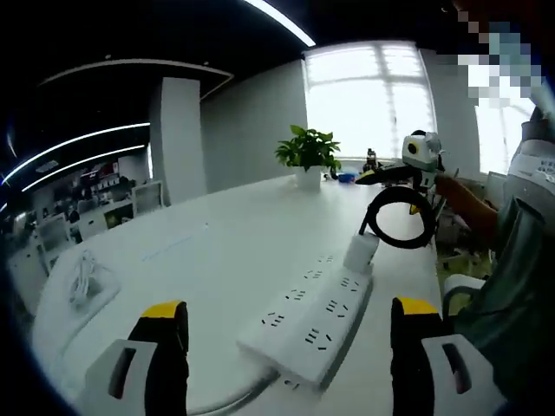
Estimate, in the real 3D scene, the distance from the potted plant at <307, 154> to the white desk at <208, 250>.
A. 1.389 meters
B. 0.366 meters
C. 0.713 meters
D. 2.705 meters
C
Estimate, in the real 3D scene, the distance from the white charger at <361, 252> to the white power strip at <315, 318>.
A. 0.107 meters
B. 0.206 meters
A
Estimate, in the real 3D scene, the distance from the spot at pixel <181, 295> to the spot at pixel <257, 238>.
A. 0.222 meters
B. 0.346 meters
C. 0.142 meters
A
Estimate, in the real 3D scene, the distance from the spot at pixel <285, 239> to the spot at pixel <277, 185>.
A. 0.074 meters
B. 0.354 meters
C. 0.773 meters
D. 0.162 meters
C
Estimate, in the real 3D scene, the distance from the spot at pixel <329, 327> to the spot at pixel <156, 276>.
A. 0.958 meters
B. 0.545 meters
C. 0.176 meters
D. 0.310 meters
D
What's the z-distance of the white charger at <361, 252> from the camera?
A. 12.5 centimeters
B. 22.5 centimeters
B
